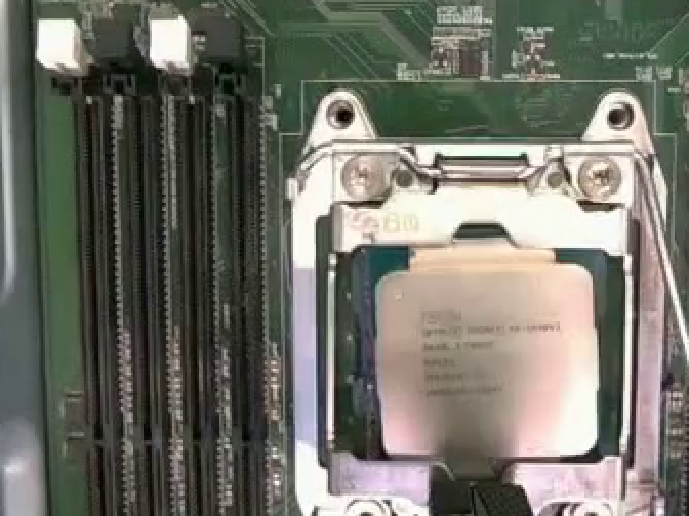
Camera-to-pixel column 339, row 203 range?
1) 351 millimetres
2) 163 millimetres

2) 163 millimetres

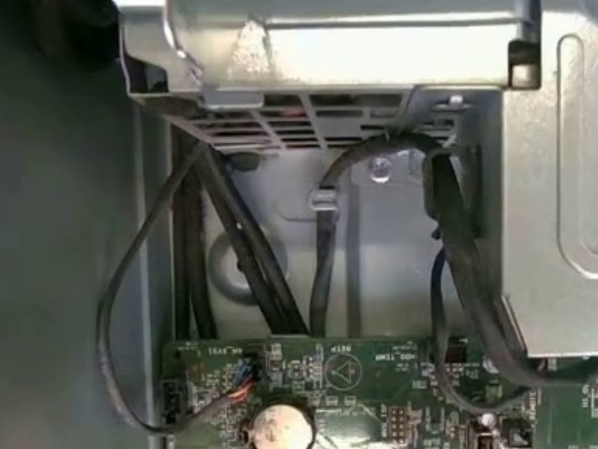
Camera-to-pixel column 538, row 314 range?
1) 189 millimetres
2) 117 millimetres

2) 117 millimetres

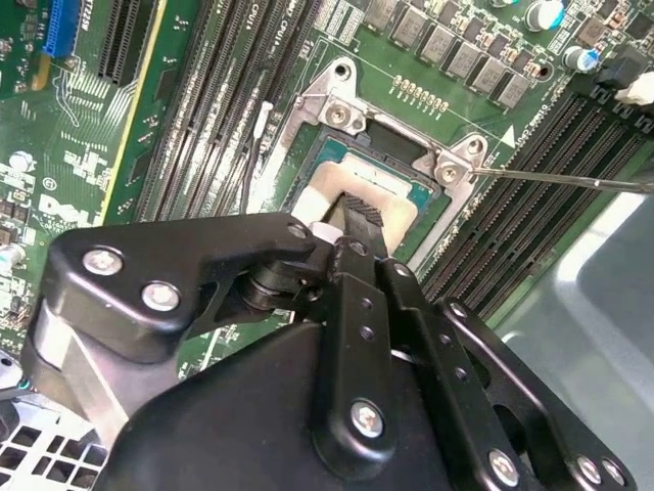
Camera-to-pixel column 474, row 100 range?
1) 35 millimetres
2) 71 millimetres
3) 143 millimetres
4) 17 millimetres

3) 143 millimetres

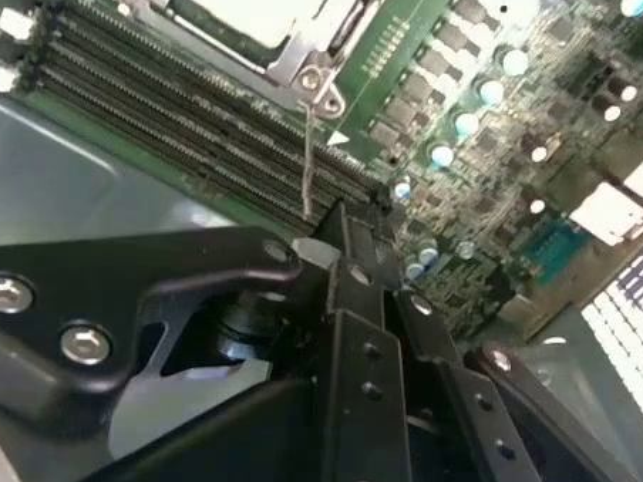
Camera-to-pixel column 290, row 462 range?
1) 334 millimetres
2) 74 millimetres
3) 157 millimetres
4) 35 millimetres

2) 74 millimetres

